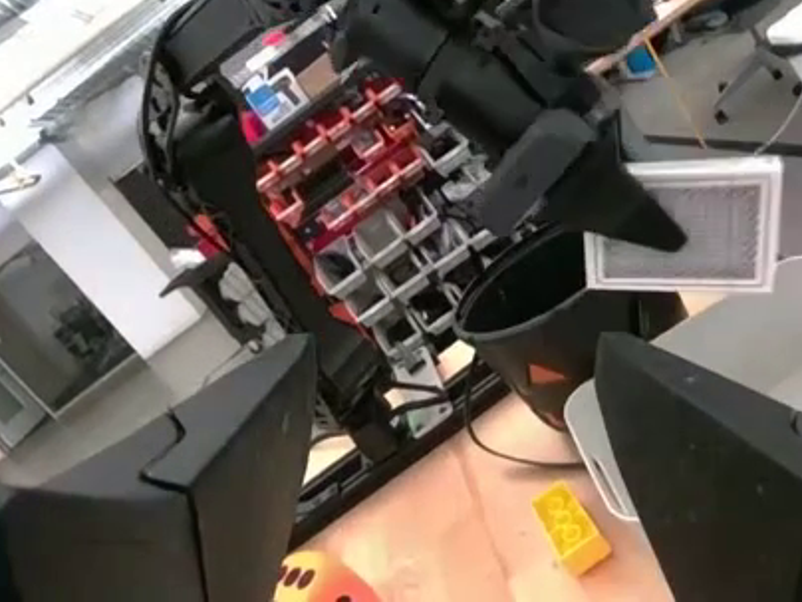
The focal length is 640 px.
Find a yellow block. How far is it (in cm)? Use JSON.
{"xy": [580, 549], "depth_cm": 41.9}
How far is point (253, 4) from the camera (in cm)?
37.3
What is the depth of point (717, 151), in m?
2.813
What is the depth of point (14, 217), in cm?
486.6
